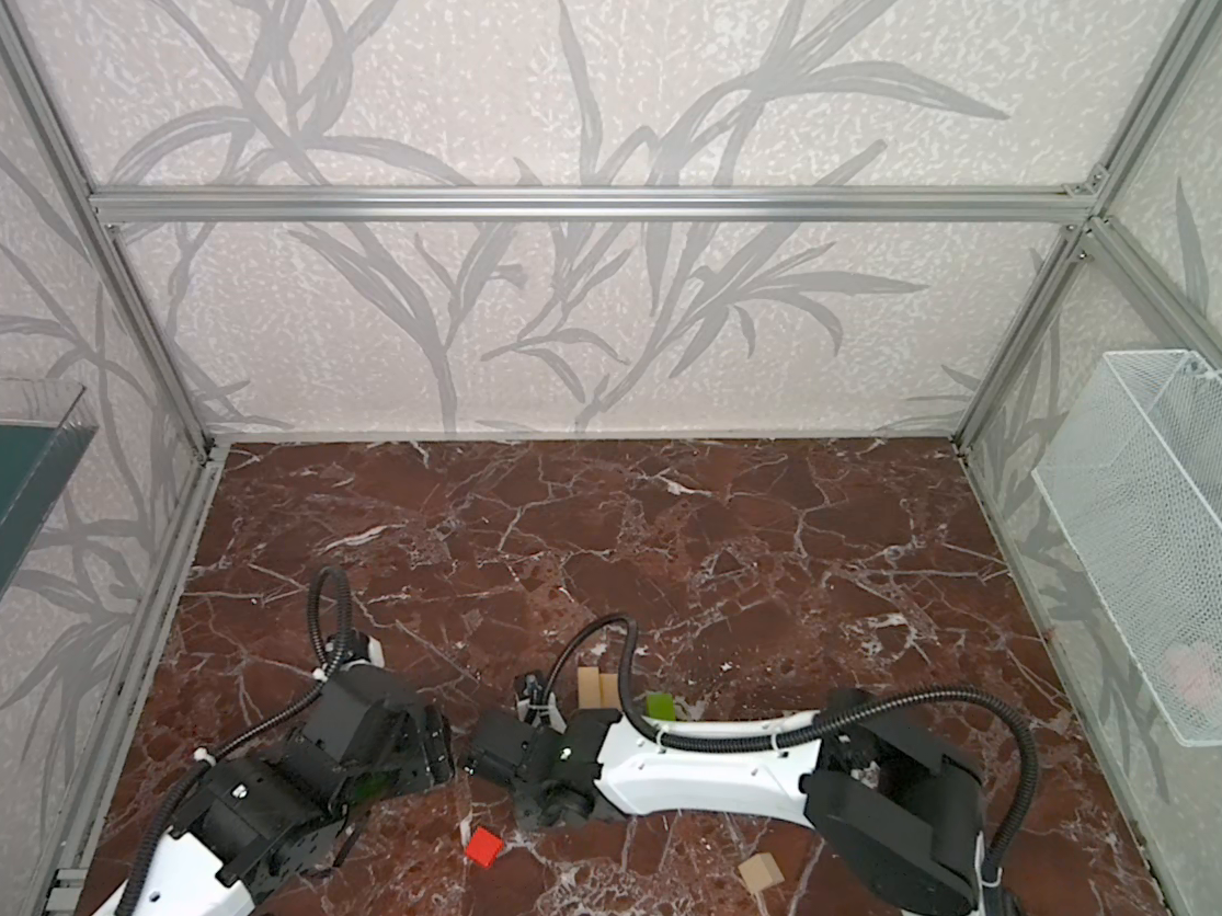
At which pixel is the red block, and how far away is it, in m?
(483, 846), 0.849 m
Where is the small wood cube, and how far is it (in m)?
(762, 872), 0.826 m
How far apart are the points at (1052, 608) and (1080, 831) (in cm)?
33.2
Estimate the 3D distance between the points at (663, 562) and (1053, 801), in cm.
51.7
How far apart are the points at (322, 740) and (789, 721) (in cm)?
32.2
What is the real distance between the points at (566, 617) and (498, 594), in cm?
9.7
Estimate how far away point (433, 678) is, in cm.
98.5
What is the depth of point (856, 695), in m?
0.514
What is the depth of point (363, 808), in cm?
61.4
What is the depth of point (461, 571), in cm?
108.9
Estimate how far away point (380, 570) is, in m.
1.089
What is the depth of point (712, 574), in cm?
108.5
